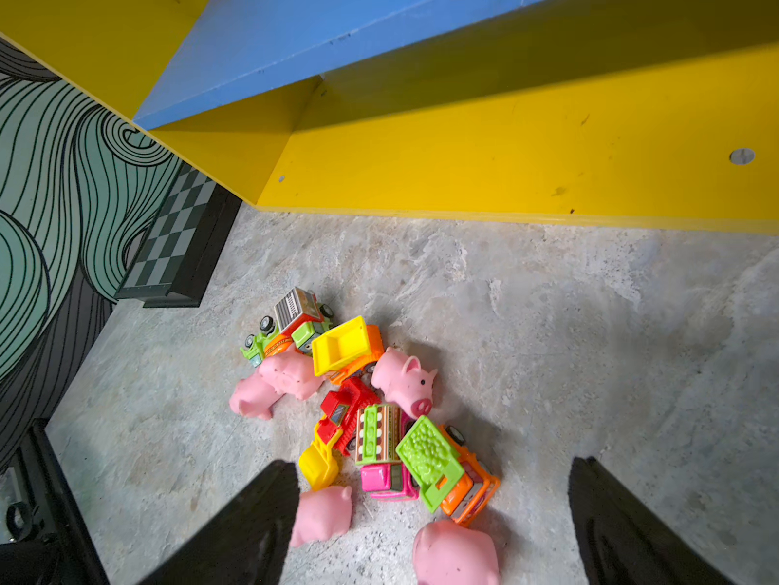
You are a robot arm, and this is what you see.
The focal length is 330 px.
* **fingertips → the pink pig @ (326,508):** 14.1 cm.
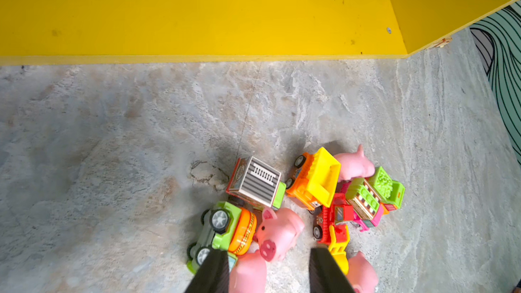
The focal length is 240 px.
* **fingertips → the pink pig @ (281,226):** 8.8 cm.
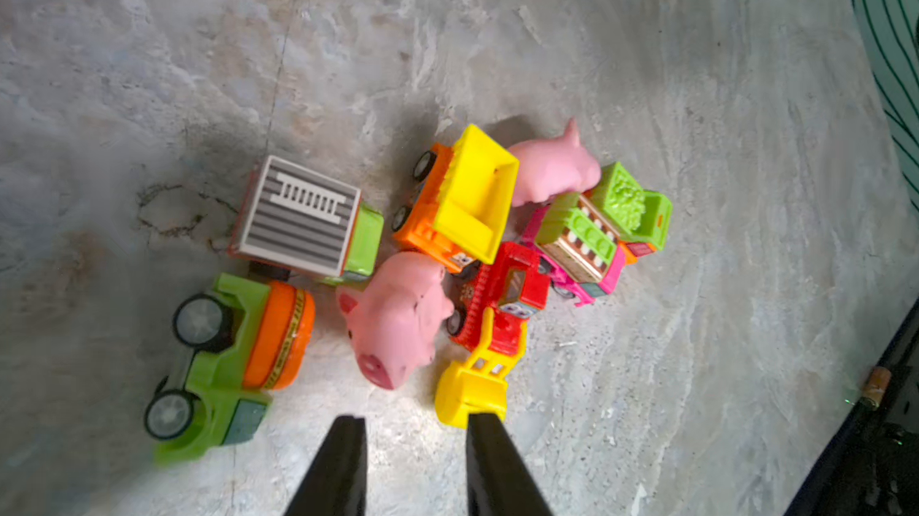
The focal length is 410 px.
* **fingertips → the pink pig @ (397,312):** 3.7 cm.
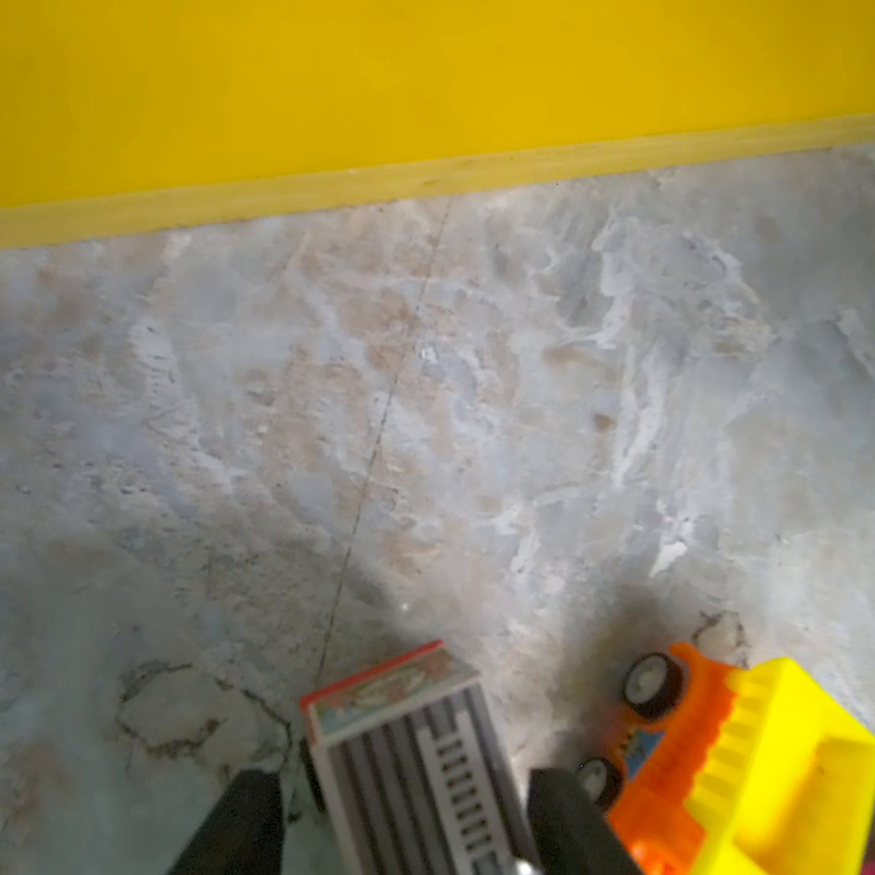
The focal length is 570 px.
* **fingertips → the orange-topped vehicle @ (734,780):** 5.4 cm.
